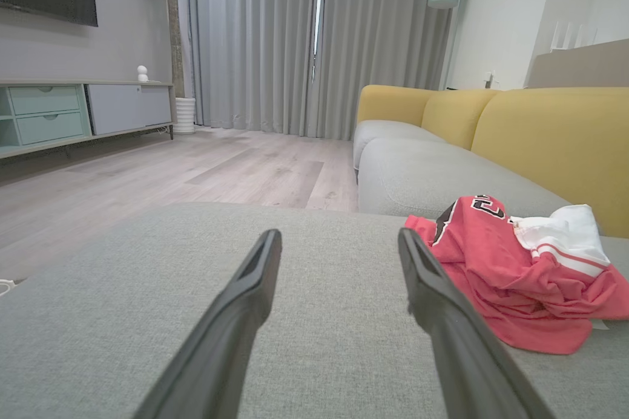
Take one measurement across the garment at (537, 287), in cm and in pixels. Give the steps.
Physical size ≈ 16.5 cm
Opposite edges: (486, 196), (573, 352)
Apparent size = √((573 − 486)² + (352 − 196)²) = 179 px
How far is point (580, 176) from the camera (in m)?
0.852
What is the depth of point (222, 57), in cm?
341.4
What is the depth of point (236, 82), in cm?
350.5
